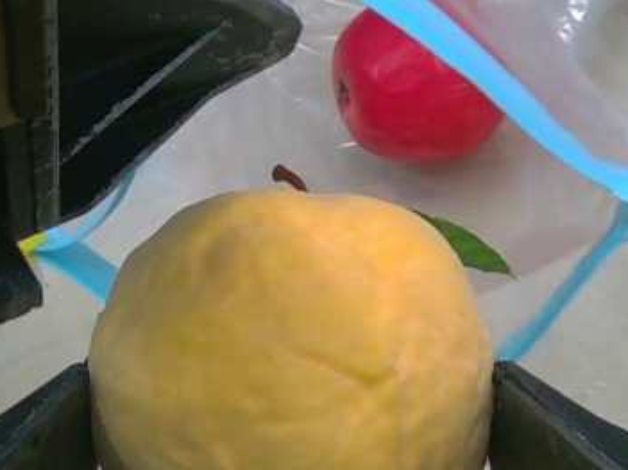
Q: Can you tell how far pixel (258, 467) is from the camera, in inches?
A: That's 4.3 in.
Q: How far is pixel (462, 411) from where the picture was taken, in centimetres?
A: Close to 12.1 cm.
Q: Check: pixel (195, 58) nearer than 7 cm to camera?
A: No.
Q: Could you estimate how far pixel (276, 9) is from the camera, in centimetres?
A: I'd say 17.5 cm.
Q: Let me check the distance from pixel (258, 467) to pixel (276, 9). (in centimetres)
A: The distance is about 10.6 cm.
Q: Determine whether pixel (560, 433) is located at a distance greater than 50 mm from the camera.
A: Yes.
